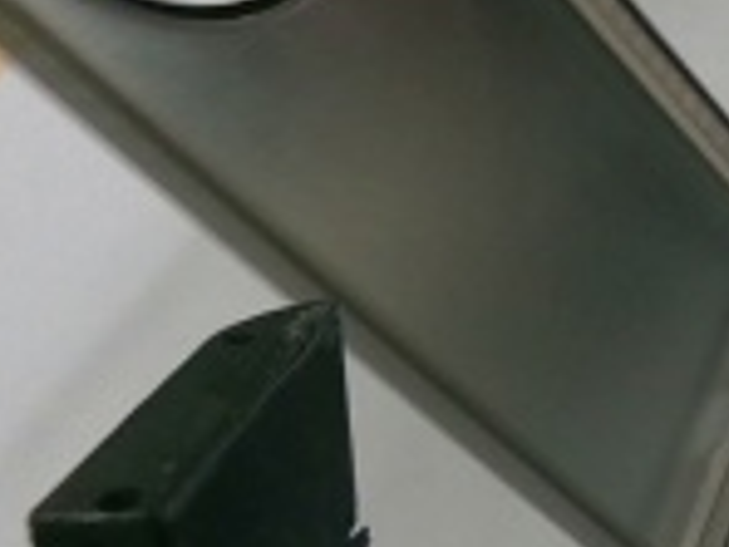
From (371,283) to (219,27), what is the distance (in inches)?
1.50

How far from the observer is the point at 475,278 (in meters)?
0.16

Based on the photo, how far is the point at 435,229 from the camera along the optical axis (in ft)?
0.52

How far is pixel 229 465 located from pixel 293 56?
0.279 ft

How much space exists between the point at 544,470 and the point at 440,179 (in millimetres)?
45

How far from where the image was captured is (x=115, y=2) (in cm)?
14.0

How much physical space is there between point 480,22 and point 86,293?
0.664ft

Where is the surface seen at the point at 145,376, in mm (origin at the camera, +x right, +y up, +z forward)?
(-56, -28, 309)

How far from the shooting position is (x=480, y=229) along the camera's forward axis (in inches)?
6.37

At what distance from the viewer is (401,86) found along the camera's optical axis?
16.1 centimetres

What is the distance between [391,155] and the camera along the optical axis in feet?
0.52

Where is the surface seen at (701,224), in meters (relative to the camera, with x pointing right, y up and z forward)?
(0.060, 0.009, 0.186)

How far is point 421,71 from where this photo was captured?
164 mm

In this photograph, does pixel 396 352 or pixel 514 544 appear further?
pixel 514 544

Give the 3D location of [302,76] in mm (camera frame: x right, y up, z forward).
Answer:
(-7, 27, 152)

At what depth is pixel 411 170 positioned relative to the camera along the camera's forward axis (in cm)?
15.8

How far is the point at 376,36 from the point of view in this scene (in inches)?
6.31

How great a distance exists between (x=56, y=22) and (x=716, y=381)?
4.48 inches

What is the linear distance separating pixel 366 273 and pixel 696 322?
65mm
